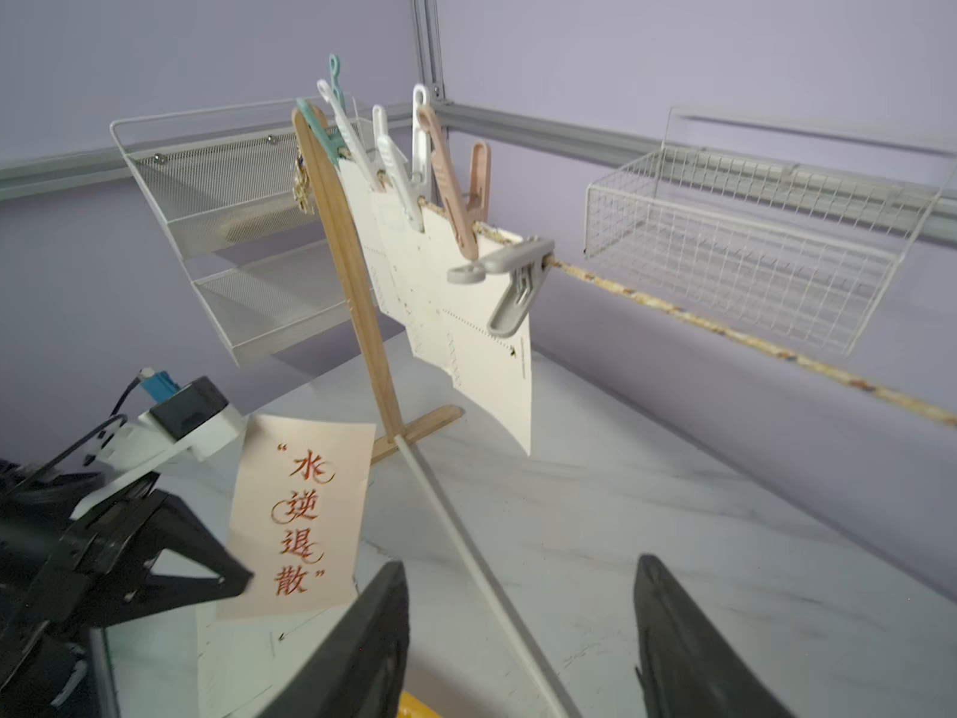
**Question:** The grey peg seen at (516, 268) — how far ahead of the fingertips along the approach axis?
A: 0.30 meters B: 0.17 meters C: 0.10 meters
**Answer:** C: 0.10 meters

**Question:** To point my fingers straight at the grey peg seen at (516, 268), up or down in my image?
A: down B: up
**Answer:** B: up

